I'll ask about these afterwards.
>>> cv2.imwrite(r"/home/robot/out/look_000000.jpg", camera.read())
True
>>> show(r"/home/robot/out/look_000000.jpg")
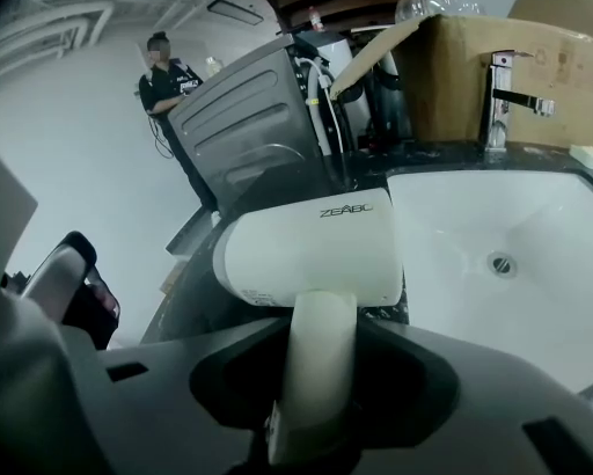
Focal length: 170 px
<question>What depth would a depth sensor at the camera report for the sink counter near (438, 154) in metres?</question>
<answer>0.224 m</answer>
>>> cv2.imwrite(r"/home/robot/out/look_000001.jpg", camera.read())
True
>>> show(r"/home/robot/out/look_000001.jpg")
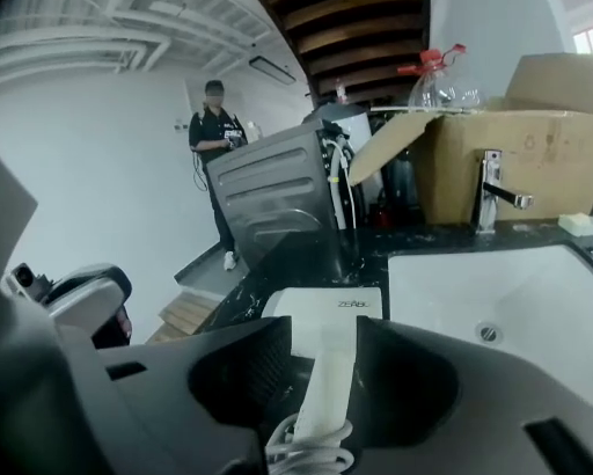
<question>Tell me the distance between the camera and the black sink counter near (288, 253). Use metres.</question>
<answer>0.420 m</answer>
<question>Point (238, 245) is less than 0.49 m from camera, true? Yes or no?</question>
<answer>No</answer>
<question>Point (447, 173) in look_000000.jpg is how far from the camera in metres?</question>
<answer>0.195 m</answer>
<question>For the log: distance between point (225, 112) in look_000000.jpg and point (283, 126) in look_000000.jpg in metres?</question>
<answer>0.194 m</answer>
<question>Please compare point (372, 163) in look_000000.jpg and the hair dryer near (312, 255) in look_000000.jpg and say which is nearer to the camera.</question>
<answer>The hair dryer near (312, 255) in look_000000.jpg</answer>
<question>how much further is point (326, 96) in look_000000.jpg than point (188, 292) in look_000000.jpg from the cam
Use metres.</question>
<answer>0.172 m</answer>
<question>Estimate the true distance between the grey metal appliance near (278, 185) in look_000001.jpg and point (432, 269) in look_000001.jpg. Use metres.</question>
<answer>0.516 m</answer>
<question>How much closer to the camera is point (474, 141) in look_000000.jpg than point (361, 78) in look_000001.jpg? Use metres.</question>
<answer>1.176 m</answer>
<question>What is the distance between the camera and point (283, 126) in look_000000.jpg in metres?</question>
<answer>0.445 m</answer>
